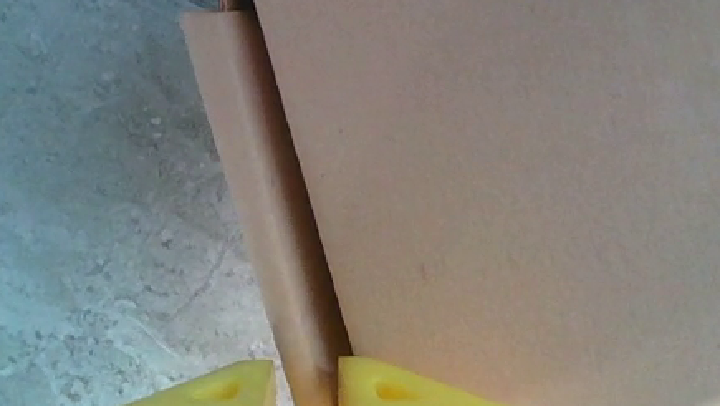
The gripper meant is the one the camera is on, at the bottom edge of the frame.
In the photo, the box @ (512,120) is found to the right of the gripper.
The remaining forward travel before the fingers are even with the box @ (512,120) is 2.6 cm.
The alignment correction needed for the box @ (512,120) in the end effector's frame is 3.3 cm to the right and 3.2 cm up.
